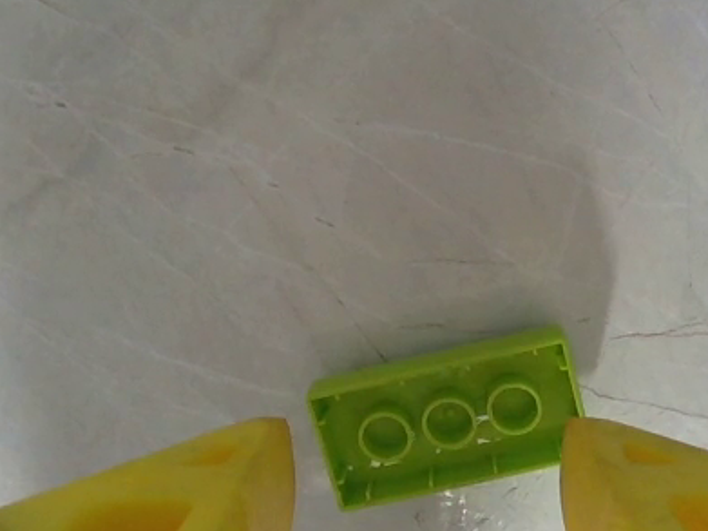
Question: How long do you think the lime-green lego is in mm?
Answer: 64 millimeters

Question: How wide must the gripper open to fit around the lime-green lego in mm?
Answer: 33 millimeters

